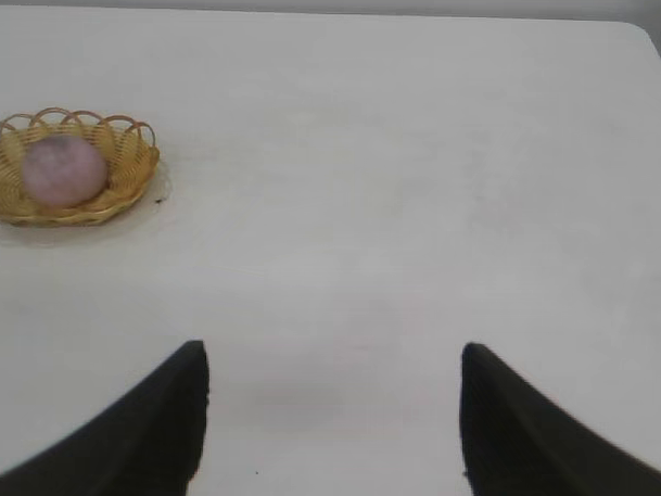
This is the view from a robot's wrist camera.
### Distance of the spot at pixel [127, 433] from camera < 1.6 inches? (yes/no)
no

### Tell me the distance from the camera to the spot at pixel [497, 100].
Maybe 20.8 inches.

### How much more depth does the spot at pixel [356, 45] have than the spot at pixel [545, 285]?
Roughly 8.2 inches.

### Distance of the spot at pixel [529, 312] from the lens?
Roughly 14.7 inches.

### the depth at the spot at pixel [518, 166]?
18.4 inches.

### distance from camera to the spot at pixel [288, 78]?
The spot at pixel [288, 78] sits about 21.9 inches away.

